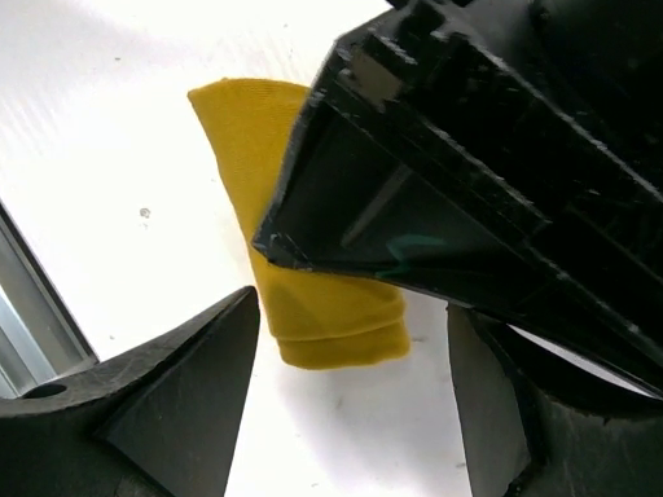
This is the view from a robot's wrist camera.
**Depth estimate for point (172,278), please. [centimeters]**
approximately 19.8cm

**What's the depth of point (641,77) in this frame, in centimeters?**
approximately 7.3cm

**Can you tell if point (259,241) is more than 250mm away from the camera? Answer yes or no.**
no

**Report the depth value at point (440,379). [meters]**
approximately 0.201m

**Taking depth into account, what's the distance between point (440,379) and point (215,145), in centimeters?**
approximately 12.3cm

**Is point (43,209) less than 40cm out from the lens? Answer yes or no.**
yes

